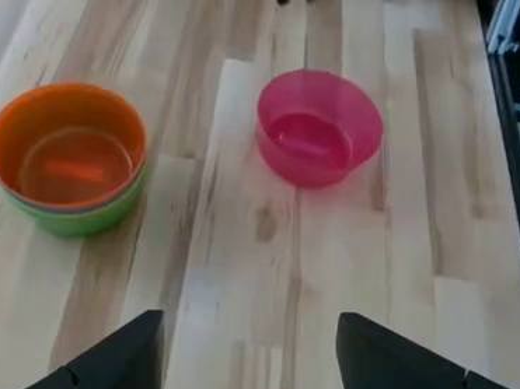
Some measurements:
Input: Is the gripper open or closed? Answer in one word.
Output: Open
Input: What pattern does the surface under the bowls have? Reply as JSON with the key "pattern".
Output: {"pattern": "wood grain"}
Input: Is the orange-red bowl @ (x=67, y=147) inside 200 mm of the manipulator's finger tips? Reply YES or NO.
Output: NO
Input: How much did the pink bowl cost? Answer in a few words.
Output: Can't tell from the photo.
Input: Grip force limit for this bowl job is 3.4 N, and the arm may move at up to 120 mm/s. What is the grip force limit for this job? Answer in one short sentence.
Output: The grip force limit is 3.4 N.
